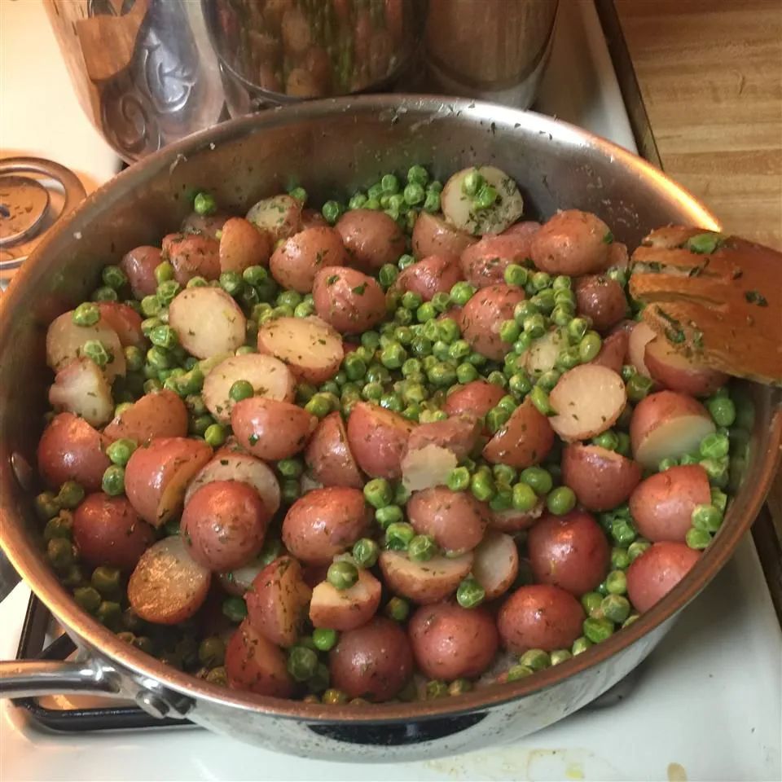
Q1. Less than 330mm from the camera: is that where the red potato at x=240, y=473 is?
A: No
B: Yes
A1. A

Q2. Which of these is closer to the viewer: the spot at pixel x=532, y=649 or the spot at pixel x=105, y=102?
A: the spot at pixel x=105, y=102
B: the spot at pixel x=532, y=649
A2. B

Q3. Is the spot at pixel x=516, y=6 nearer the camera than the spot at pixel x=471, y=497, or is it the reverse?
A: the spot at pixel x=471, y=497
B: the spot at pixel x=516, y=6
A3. A

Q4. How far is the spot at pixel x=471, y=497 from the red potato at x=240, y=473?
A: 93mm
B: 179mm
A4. A

